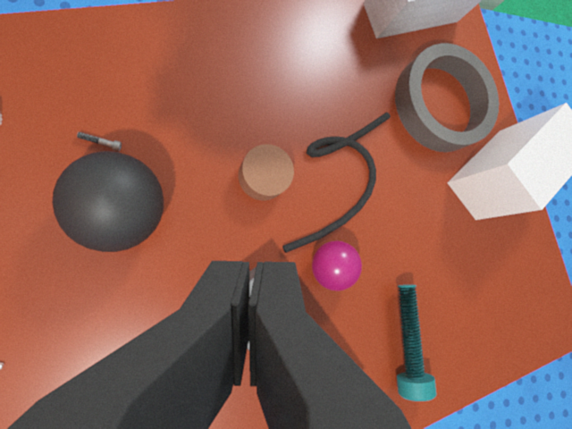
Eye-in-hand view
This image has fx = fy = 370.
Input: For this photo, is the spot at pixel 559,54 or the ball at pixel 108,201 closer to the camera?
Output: the ball at pixel 108,201
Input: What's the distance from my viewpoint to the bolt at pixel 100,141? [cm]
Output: 27.5 centimetres
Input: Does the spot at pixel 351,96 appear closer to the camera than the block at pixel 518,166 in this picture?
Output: no
